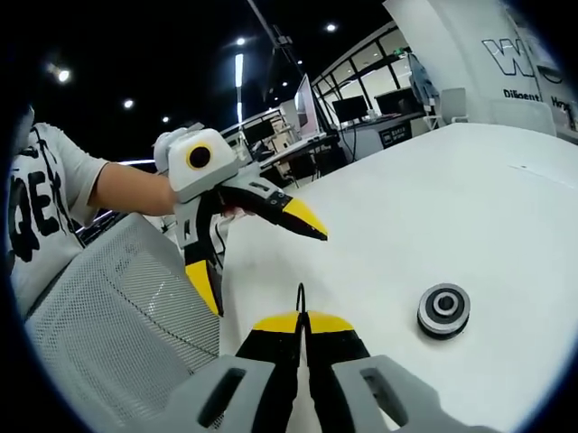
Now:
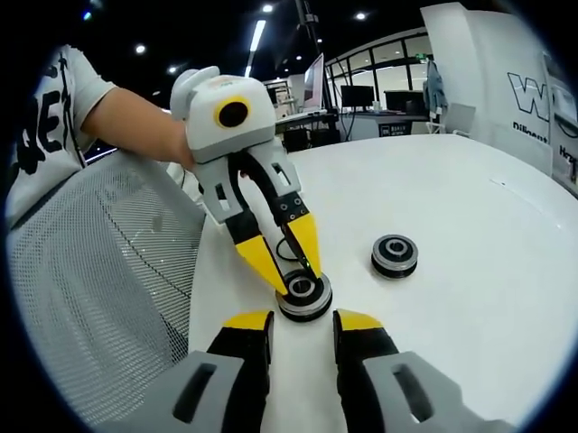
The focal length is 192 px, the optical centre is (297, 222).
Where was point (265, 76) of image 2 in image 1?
[257, 109]
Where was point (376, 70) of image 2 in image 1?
[361, 78]
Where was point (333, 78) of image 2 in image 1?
[323, 96]
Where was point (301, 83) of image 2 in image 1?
[293, 108]
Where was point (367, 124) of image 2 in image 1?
[367, 136]
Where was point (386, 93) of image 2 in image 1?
[377, 98]
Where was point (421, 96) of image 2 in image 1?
[411, 92]
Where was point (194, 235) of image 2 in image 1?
hidden
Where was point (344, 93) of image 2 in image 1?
[337, 109]
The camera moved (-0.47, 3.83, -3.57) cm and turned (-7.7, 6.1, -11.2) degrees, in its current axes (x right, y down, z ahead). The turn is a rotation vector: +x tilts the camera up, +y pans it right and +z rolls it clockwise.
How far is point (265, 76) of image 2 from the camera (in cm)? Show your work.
In image 1: (257, 109)
Lens distortion: too large to triangulate
Depth ≈ 377.8 cm
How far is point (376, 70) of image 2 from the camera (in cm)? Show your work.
In image 1: (361, 78)
Lens distortion: too large to triangulate
Depth ≈ 276.2 cm
